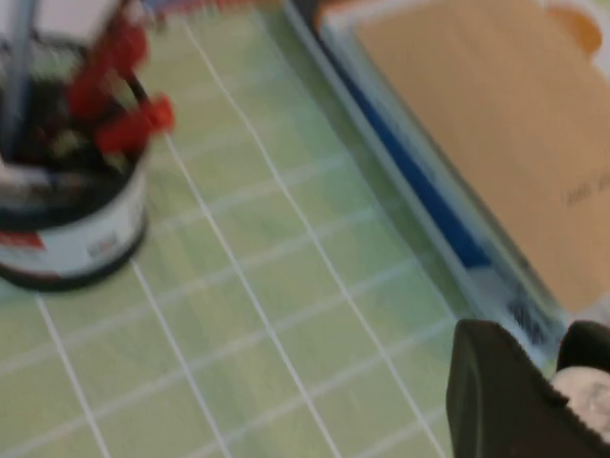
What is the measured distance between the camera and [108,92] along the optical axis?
25.1 centimetres

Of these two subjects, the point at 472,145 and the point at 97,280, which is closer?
the point at 97,280

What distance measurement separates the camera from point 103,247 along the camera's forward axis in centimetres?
28.6

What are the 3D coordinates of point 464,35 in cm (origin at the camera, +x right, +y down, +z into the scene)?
(9.5, -11.6, 37.7)

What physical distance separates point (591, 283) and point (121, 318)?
0.235m

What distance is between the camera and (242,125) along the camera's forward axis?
37.2 centimetres

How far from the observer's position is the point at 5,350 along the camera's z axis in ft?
0.950

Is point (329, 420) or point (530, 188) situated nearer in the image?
point (329, 420)

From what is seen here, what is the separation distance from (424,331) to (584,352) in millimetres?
237

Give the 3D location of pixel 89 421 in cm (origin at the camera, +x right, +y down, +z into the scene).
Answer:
(-9.9, 8.9, 28.3)

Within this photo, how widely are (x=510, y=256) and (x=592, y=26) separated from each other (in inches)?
8.85

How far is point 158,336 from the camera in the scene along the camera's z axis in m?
0.306

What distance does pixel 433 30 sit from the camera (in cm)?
37.5

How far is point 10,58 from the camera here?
24.7 cm

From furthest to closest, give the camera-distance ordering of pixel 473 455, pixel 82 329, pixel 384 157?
pixel 384 157, pixel 82 329, pixel 473 455

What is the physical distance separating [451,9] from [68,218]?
10.42 inches

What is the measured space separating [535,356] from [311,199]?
0.479 feet

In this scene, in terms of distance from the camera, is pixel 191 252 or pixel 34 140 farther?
pixel 191 252

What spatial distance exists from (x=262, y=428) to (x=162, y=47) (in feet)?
0.779

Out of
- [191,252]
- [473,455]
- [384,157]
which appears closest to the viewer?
[473,455]

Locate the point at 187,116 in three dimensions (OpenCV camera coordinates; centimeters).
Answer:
(-7.0, -6.7, 36.8)

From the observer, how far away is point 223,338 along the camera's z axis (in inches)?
12.28

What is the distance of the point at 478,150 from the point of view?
1.113 feet
